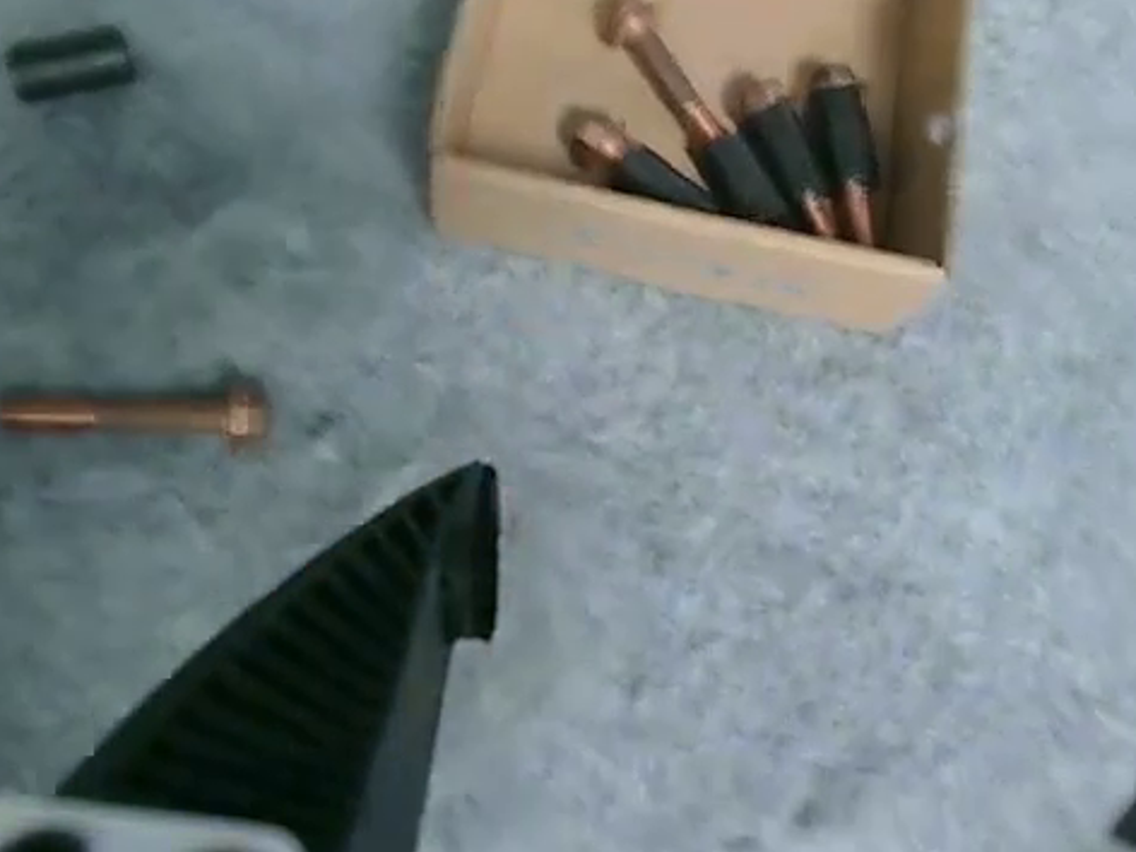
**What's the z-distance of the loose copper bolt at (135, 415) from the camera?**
roughly 30.6 centimeters

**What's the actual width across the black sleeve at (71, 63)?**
roughly 1.8 centimeters

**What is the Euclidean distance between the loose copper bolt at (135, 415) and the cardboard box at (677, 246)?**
roughly 16.1 centimeters

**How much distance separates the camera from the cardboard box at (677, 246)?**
roughly 31.7 centimeters

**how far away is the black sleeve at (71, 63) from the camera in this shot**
roughly 33.5 centimeters

